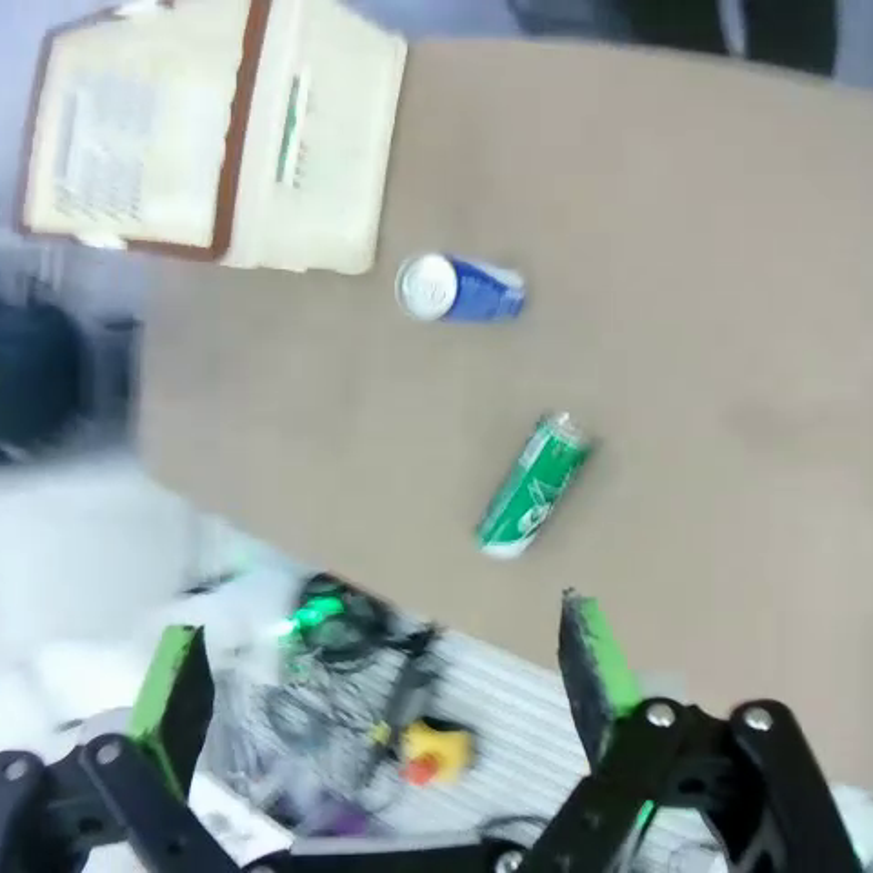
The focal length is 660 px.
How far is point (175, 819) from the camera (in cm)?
7.9
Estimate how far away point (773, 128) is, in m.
0.418
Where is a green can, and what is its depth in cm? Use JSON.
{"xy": [553, 455], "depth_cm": 53.7}
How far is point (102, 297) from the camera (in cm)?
212.7
